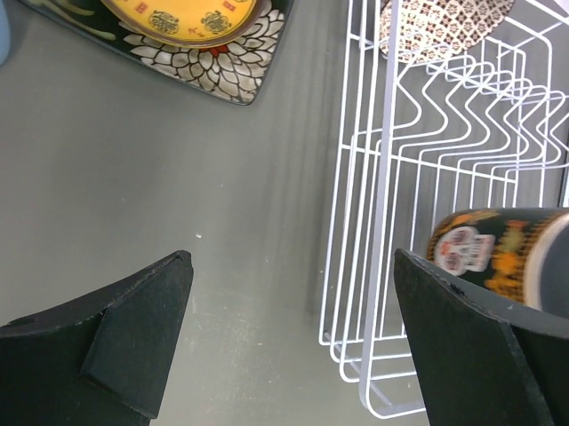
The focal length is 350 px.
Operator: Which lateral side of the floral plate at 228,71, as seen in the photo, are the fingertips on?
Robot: Right.
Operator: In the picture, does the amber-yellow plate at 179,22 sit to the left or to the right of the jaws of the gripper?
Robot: Left.
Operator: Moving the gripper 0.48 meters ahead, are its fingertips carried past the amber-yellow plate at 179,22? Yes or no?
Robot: Yes.
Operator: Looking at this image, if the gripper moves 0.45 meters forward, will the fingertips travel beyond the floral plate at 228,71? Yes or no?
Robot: Yes.
